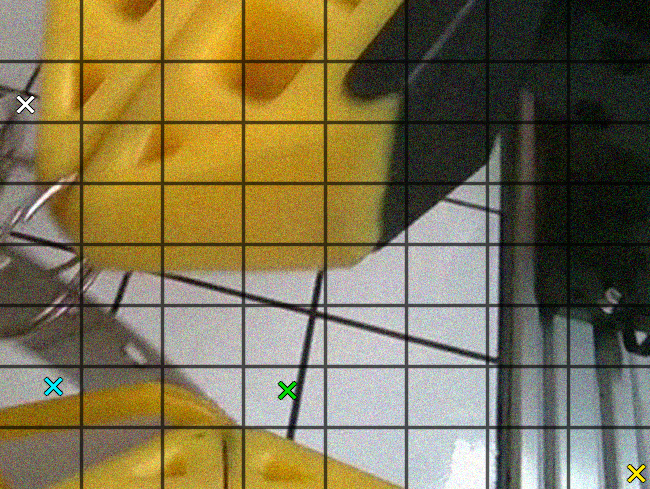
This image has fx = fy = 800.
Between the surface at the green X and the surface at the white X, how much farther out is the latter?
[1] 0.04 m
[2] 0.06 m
2
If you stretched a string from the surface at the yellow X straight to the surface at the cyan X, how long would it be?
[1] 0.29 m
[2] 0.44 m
1
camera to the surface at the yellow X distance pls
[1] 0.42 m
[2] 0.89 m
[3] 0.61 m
1
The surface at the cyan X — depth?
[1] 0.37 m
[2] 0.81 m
1
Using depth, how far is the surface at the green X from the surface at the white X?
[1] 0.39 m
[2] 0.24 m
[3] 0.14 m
2
